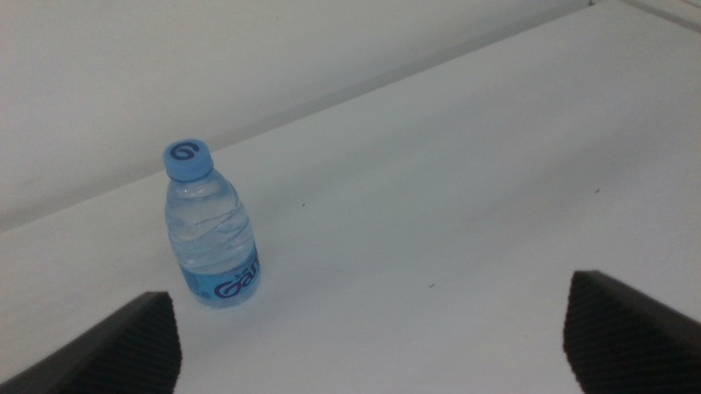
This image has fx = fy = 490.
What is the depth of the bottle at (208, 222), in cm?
38.0
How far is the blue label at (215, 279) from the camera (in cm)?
42.2
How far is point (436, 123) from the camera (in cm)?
64.0
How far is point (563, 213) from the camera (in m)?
0.532
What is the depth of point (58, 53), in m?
0.494
